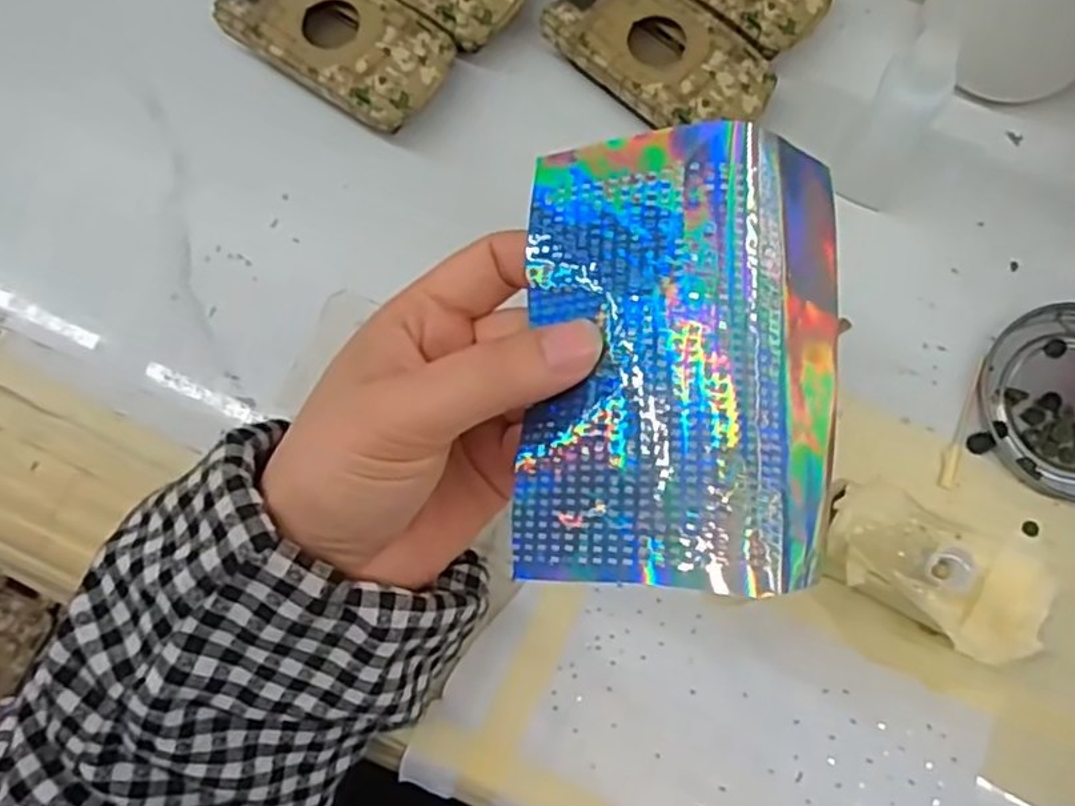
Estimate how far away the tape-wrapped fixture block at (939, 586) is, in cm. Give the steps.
Opposite edges: (830, 523), (1043, 626)
True span ≈ 8.5 cm
Apparent span = √((1043 − 830)² + (626 − 523)²) = 237 px
Focal length ≈ 810 px
Distance = focal length × true span ÷ apparent span = 810 × 8.5 ÷ 237 = 29.1 cm
